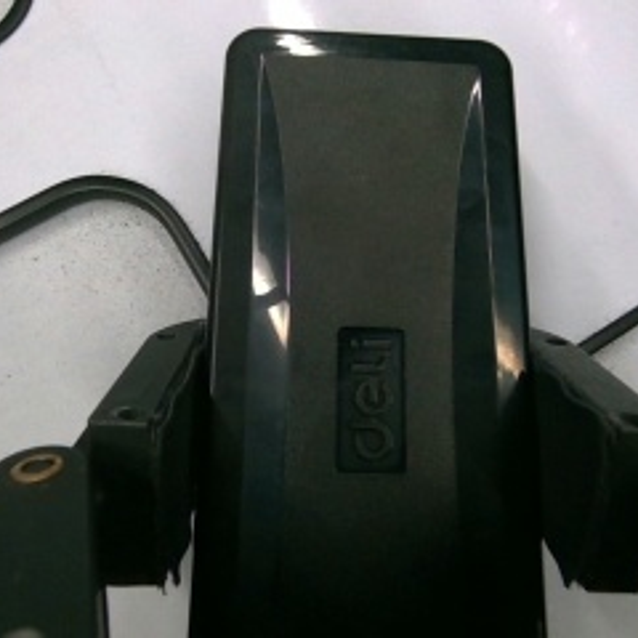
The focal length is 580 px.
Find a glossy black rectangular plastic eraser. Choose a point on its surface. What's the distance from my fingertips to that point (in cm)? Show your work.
Where the fingertips would meet: pixel (339, 352), depth ≈ 11.2 cm
Glossy black rectangular plastic eraser: pixel (368, 487), depth ≈ 7.5 cm
Ahead = object depth − fingertip depth = 7.5 − 11.2 = -3.7 cm
Right of the fingertips ≈ 0.1 cm
Down from the fingertips ≈ 1.5 cm
Distance = √(ahead² + right² + down²) = √((-3.7)² + 0.1² + 1.5²) = 4.0 cm
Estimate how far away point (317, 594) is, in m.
0.073
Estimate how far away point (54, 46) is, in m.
0.128
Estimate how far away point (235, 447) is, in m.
0.076
